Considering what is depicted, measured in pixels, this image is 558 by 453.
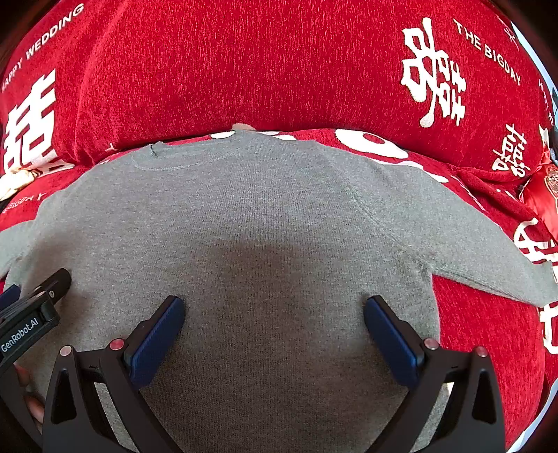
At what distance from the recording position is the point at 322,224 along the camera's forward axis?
5.60 inches

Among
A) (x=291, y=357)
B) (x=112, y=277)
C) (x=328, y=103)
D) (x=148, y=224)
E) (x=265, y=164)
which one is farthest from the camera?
(x=328, y=103)

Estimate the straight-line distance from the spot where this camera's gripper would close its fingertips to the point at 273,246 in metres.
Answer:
0.031

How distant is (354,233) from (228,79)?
8.50 inches

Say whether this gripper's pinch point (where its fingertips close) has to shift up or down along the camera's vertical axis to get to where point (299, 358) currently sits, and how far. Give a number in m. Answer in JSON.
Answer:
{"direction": "down", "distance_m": 0.022}

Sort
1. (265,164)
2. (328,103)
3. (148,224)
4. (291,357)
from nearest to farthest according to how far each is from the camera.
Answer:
(291,357)
(148,224)
(265,164)
(328,103)

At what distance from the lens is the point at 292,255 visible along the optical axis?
0.128 metres

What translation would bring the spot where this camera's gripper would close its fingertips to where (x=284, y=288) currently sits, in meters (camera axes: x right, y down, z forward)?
(0.004, -0.009, -0.014)

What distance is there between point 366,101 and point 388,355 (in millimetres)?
272

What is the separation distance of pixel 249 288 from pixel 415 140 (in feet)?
1.050

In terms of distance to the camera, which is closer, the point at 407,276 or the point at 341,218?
the point at 407,276

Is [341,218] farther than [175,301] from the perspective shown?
Yes

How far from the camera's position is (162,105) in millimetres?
205

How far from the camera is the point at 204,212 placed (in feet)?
0.490

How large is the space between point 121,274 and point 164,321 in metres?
0.065

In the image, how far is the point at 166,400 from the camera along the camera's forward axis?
0.072 m

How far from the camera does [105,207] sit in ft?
0.512

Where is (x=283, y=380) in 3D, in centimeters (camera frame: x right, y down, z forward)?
(0.4, 6.7, 8.4)

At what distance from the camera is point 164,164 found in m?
0.192

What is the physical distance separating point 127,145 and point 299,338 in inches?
12.53

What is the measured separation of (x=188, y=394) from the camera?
0.076 m

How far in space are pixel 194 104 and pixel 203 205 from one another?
0.155 m

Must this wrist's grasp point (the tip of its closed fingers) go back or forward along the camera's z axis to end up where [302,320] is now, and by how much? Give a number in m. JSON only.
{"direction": "back", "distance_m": 0.025}

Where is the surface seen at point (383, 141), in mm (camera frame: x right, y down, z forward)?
(149, -131, 249)

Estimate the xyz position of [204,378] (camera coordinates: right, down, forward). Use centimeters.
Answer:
(-3.4, 6.8, 8.3)

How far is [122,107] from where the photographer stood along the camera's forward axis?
0.191 meters

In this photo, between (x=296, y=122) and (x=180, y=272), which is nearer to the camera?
(x=180, y=272)
